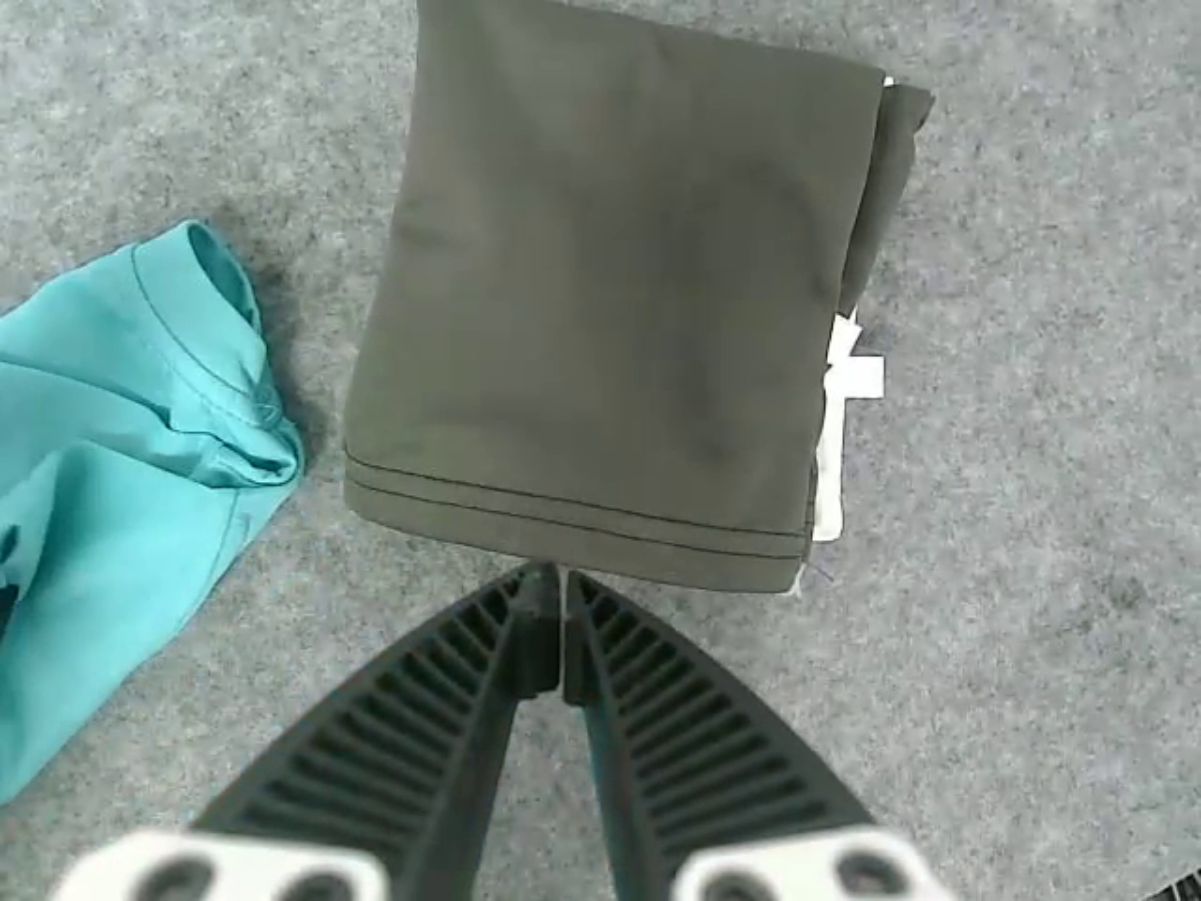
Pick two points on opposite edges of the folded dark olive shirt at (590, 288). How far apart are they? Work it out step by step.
Real span ≈ 13.4 cm
Opposite edges: (390, 250), (828, 335)
Span in the image = √((828 - 390)² + (335 - 250)²) = 446 px
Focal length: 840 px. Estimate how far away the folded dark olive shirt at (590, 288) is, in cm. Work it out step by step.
Depth = focal length × real span / span in the image = 840 × 13.4 / 446 = 25.2 cm
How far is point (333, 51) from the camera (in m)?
0.29
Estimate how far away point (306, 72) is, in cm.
29.2
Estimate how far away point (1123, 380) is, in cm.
30.7
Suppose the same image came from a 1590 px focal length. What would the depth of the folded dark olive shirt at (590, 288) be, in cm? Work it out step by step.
Depth = focal length × real span / span in the image = 1590 × 13.4 / 446 = 47.8 cm
